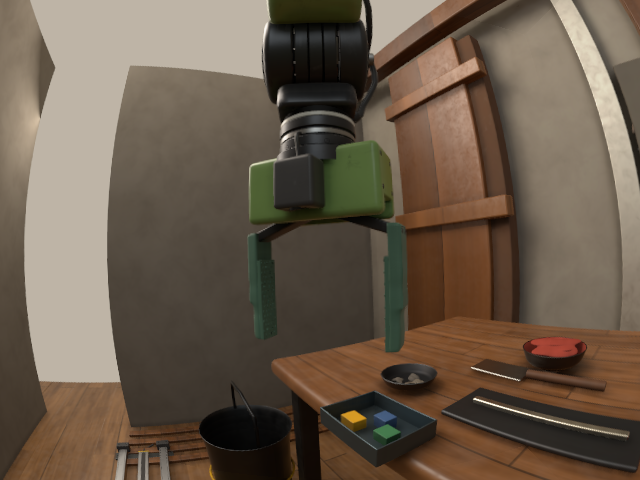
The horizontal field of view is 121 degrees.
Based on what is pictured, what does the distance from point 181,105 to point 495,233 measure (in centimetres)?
192.5

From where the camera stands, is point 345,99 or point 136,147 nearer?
point 345,99

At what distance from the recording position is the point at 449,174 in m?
1.422

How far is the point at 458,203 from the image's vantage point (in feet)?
4.530

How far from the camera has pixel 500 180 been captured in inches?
46.84

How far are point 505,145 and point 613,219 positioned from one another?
0.621 metres

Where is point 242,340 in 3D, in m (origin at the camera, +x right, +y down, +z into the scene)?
(-0.478, 0.619, 1.762)

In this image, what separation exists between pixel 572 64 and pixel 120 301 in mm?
2595

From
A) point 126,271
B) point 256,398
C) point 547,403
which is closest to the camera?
point 547,403

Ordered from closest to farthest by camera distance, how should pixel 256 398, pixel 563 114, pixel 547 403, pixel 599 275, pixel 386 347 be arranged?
pixel 386 347 → pixel 547 403 → pixel 599 275 → pixel 563 114 → pixel 256 398

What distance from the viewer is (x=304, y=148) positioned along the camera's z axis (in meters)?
0.212

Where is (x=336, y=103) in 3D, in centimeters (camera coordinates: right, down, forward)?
(1.3, -10.5, 21.8)

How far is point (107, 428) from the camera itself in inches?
50.16

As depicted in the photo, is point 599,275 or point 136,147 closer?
point 599,275

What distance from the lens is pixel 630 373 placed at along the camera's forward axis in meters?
0.359

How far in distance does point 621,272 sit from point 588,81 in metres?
0.789

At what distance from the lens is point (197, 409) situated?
5.168ft

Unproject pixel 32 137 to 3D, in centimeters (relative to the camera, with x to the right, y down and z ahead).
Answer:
(-190.6, -67.9, 128.5)

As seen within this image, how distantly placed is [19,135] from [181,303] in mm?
1503

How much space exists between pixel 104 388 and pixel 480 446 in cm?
262.3

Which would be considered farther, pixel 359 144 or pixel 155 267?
pixel 155 267

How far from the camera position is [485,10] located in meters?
1.082

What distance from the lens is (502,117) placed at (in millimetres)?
1259
